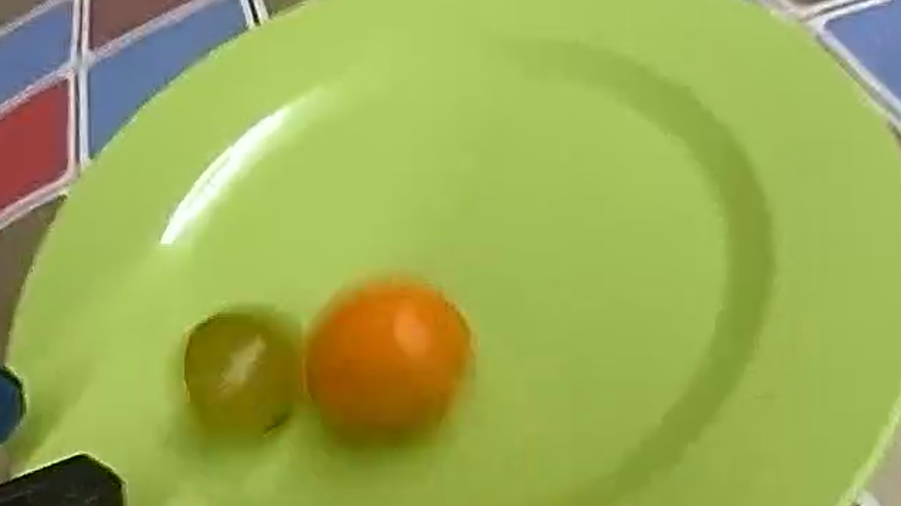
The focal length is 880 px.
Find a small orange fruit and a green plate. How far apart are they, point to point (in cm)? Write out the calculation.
Small orange fruit: pixel (389, 350), depth ≈ 16.9 cm
Green plate: pixel (657, 197), depth ≈ 20.7 cm
Offset in the image plane ≈ 6.9 cm
Depth offset = 20.7 − 16.9 = 3.8 cm
Total distance = √(offset in the image plane² + depth offset²) = √(6.9² + 3.8²) = 7.9 cm
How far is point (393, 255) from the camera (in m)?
0.213
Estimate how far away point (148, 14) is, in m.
0.327
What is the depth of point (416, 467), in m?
0.179
